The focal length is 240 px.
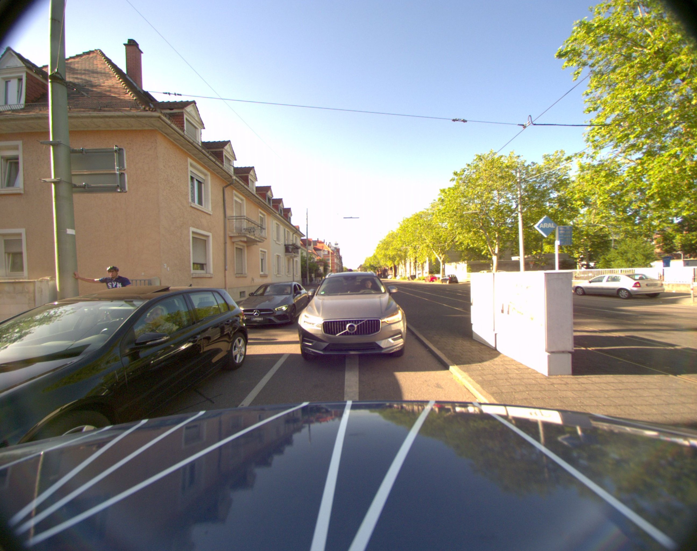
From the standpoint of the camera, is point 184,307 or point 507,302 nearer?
point 184,307

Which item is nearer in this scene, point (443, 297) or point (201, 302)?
point (201, 302)

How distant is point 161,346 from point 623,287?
2073 cm

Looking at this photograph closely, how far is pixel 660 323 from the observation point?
688 centimetres

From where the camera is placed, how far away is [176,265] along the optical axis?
10.2 m

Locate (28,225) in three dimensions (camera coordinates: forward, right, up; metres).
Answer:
(9.22, -12.10, 2.00)

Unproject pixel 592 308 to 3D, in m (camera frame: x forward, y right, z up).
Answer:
(9.81, 9.72, -1.21)

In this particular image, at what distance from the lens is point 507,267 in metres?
43.5

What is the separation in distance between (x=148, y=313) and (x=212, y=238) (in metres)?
11.4

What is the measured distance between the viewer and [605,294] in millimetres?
14706

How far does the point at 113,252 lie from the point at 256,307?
21.2ft

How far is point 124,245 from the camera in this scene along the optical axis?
9211 millimetres

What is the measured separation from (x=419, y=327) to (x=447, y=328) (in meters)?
0.79

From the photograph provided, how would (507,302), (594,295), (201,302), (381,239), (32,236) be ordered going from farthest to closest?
(381,239)
(594,295)
(32,236)
(507,302)
(201,302)

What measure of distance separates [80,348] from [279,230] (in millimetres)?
22955

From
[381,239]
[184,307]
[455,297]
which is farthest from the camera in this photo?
[381,239]

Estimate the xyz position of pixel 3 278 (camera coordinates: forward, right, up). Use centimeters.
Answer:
(946, -1339, -3)

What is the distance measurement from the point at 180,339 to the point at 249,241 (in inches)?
551

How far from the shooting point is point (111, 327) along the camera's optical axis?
9.98 ft

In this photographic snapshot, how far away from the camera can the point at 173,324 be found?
10.2 feet

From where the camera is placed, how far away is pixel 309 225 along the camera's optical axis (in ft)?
123

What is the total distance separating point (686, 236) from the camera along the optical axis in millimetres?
35388
